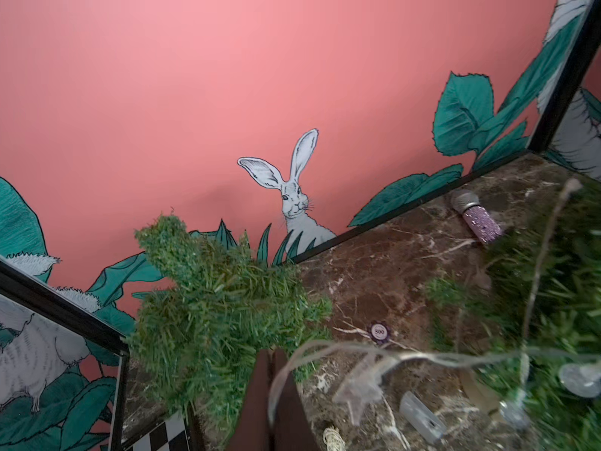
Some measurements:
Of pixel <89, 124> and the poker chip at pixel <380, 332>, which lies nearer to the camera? Pixel <89, 124>
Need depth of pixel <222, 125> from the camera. 41.4 cm
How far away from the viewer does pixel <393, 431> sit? 41.3 cm
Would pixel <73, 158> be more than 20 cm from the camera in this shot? Yes
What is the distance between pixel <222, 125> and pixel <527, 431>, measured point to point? 61.2 cm
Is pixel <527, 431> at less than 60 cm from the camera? Yes
